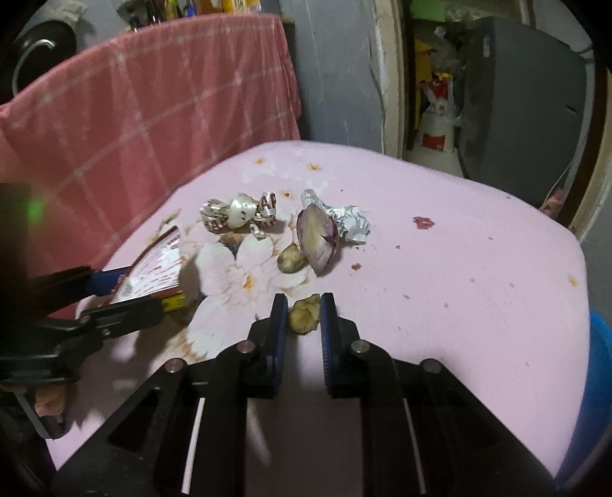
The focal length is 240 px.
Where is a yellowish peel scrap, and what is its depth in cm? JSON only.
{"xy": [304, 315], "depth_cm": 11.7}
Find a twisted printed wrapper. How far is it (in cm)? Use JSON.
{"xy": [241, 214], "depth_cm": 17.7}
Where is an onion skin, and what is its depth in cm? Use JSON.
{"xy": [318, 237], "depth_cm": 14.0}
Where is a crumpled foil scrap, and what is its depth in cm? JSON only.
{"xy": [352, 224], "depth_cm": 16.4}
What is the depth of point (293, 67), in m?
0.494
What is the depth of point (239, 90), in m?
0.347
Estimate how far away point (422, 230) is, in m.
0.159
